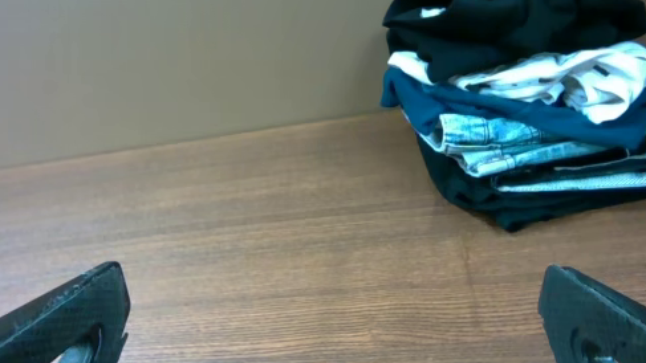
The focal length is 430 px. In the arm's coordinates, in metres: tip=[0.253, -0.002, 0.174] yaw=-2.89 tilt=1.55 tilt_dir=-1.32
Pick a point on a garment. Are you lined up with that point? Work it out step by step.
Garment: pixel (600, 77)
Going straight down, the gripper lands: below the picture
Offset right in the picture ≈ 0.208 m
Offset up in the picture ≈ 0.279 m
Picture right, in the arm's axes = (cos(yaw), sin(yaw)) = (cos(-2.89), sin(-2.89)) = (-0.969, -0.249)
Picture up, in the arm's axes = (-sin(yaw), cos(yaw)) = (0.249, -0.969)
Move = offset right * picture right + offset up * picture up = 0.208 * (-0.969, -0.249) + 0.279 * (0.249, -0.969) = (-0.132, -0.322) m
Goal = tip + move = (0.253, -0.002) + (-0.132, -0.322) = (0.121, -0.324) m
Length of the move = sqrt((-0.132)^2 + (-0.322)^2) = 0.348 m
Lined up (within 0.02 m)? 0.348 >= 0.02, so no
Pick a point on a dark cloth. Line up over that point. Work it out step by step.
Dark cloth: pixel (552, 11)
Going straight down, the gripper lands: below the picture
Offset right in the picture ≈ 0.185 m
Offset up in the picture ≈ 0.324 m
Picture right, in the arm's axes = (cos(yaw), sin(yaw)) = (cos(-2.89), sin(-2.89)) = (-0.969, -0.249)
Picture up, in the arm's axes = (-sin(yaw), cos(yaw)) = (0.249, -0.969)
Move = offset right * picture right + offset up * picture up = 0.185 * (-0.969, -0.249) + 0.324 * (0.249, -0.969) = (-0.099, -0.360) m
Goal = tip + move = (0.253, -0.002) + (-0.099, -0.360) = (0.154, -0.362) m
Length of the move = sqrt((-0.099)^2 + (-0.360)^2) = 0.373 m
Lined up before moving (within 0.02 m)? 0.373 >= 0.02, so no
